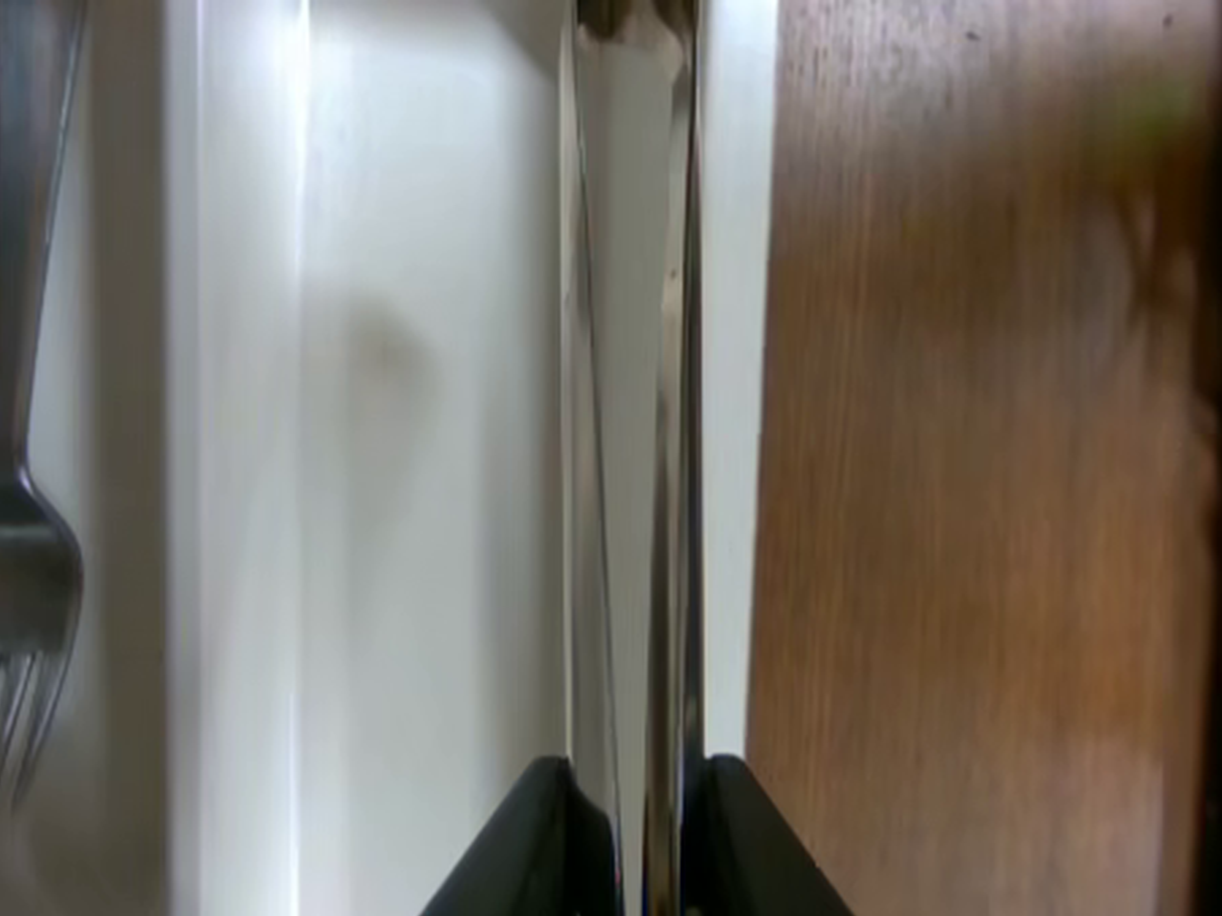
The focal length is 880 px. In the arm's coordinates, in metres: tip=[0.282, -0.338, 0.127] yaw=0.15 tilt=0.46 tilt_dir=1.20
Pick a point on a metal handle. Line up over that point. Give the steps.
Metal handle: pixel (20, 144)
Where the gripper would land: (518, 591)
Gap right in the picture ≈ -0.107 m
Gap up in the picture ≈ 0.101 m
Picture right, in the arm's axes = (cos(yaw), sin(yaw)) = (cos(0.15), sin(0.15)) = (0.989, 0.149)
Picture up, in the arm's axes = (-sin(yaw), cos(yaw)) = (-0.149, 0.989)
Move = gap right × picture right + gap up × picture up = -0.107 × (0.989, 0.149) + 0.101 × (-0.149, 0.989) = (-0.121, 0.084) m
Goal = tip + move = (0.282, -0.338) + (-0.121, 0.084) = (0.161, -0.254) m
Distance to move = √((-0.121)² + 0.084²) = 0.147 m
Already lined up (within 0.02 m)? 0.147 ≥ 0.02, so no
